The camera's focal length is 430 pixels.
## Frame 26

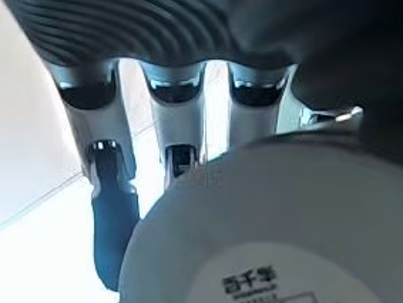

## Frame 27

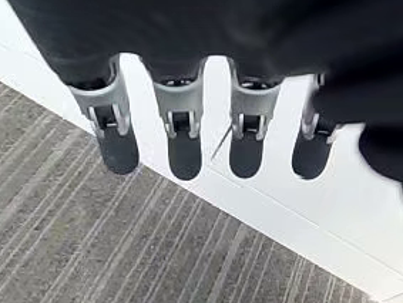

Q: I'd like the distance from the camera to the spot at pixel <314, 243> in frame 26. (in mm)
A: roughly 73 mm
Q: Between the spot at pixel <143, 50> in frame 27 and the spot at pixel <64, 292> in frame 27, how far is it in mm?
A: roughly 533 mm
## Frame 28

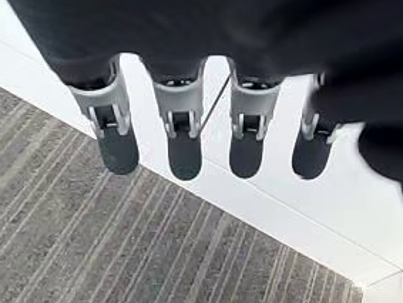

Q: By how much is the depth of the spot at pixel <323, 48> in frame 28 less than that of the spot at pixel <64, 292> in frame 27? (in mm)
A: 488 mm
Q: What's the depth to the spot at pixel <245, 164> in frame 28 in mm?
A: roughly 188 mm
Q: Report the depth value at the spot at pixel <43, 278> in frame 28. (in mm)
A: roughly 554 mm
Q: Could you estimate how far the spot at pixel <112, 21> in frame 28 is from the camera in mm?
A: roughly 79 mm
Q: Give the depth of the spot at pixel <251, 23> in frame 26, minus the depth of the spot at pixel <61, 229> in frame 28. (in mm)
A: -525 mm
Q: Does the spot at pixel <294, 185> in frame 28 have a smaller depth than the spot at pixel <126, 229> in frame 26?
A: no
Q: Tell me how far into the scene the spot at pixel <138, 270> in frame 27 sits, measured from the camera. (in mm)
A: roughly 600 mm
